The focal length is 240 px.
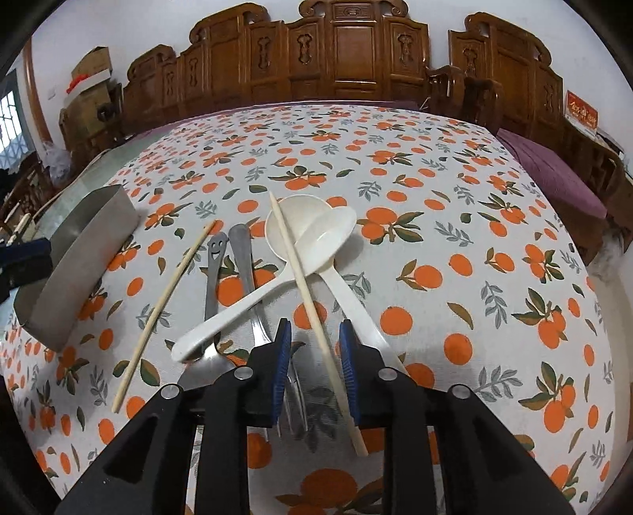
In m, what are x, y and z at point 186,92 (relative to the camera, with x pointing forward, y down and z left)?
(1.070, -1.090, 0.805)

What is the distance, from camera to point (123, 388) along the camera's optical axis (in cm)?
11.9

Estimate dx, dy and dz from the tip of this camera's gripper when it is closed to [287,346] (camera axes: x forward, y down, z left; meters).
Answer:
(-0.025, -0.001, 0.013)

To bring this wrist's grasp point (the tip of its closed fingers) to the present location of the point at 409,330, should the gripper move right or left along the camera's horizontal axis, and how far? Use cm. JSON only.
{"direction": "right", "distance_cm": 5.7}

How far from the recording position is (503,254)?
16.9 centimetres

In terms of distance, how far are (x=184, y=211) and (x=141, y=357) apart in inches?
6.72

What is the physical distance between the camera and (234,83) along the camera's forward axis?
100.6 centimetres

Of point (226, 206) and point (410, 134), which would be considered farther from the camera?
point (410, 134)

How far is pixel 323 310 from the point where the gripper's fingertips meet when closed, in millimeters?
27

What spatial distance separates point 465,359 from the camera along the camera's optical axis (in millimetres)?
121

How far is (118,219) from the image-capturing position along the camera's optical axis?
206 millimetres

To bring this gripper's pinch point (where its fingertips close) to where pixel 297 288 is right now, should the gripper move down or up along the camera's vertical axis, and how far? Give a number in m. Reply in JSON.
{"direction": "up", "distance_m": 0.022}

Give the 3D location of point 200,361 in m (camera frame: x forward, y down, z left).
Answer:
(0.134, 0.059, 0.072)

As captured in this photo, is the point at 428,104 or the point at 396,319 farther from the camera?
the point at 428,104

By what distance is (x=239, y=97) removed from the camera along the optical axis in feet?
3.45

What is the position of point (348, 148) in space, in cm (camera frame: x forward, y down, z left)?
(30.6, -16.4, -4.6)

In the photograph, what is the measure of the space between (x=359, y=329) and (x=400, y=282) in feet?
0.16

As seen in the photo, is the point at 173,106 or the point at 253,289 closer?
the point at 253,289

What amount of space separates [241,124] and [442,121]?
1.432ft

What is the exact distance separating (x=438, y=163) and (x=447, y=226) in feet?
0.44

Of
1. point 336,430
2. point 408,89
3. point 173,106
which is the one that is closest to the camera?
point 336,430

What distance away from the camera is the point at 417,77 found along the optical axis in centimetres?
79.1

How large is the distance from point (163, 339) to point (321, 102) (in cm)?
112.0

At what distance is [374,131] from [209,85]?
1.29 metres

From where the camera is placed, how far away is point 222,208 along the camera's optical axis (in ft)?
0.78

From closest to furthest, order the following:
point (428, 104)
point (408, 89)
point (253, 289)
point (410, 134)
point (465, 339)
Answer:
point (465, 339) < point (253, 289) < point (410, 134) < point (428, 104) < point (408, 89)

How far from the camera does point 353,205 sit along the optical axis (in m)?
0.22
